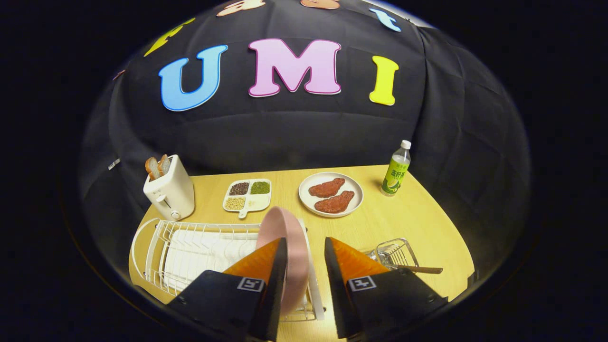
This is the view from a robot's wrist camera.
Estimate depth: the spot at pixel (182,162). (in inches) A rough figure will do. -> Its depth is about 21 in.
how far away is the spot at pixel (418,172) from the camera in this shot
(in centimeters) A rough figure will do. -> 80 cm from the camera.
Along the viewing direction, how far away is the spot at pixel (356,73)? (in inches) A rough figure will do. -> I'd say 18 in.
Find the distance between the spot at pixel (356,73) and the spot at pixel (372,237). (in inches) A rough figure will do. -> Somewhere around 26 in.
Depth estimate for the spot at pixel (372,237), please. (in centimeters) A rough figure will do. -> Roughly 35 cm.
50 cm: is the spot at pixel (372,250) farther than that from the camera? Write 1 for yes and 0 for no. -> 0
